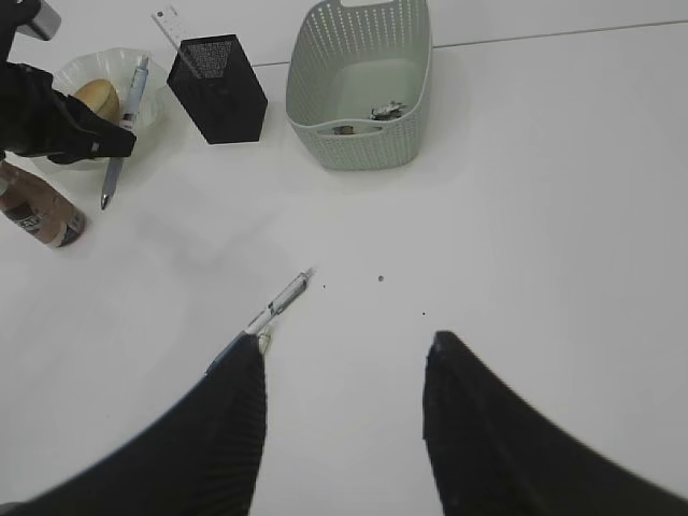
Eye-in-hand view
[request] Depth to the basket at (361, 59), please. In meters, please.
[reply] It's roughly 0.702 m from the lens.
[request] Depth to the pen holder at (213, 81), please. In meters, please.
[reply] It's roughly 0.594 m from the lens.
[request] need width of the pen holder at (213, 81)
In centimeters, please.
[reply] Around 9.5 cm, I'd say.
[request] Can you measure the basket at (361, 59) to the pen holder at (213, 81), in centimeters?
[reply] Around 21.0 cm, point to point.
